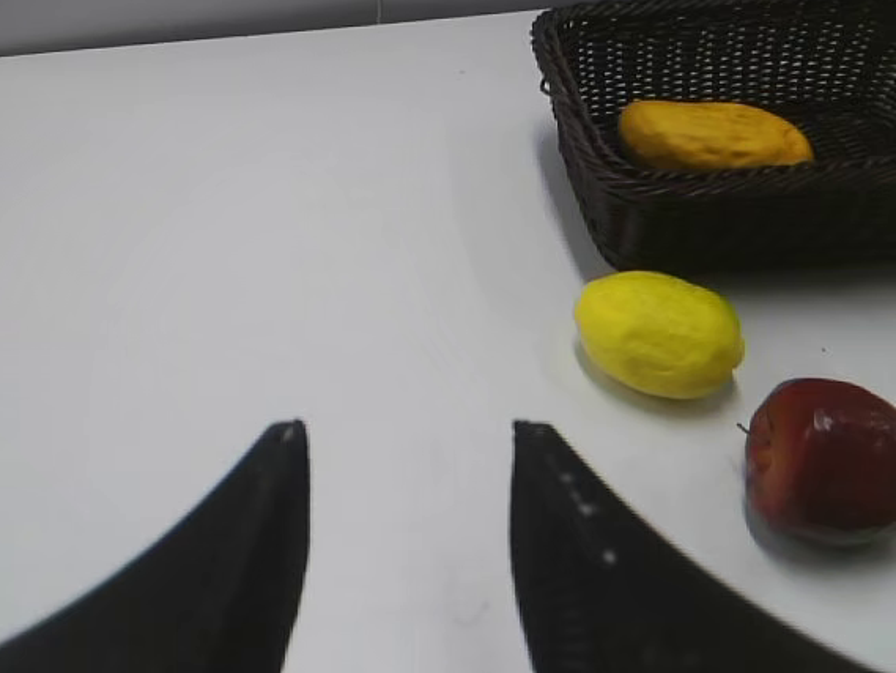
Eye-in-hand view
Question: Between the mango near (710, 134) and the basket near (581, 123), which lies closer to the gripper fingers?
Answer: The basket.

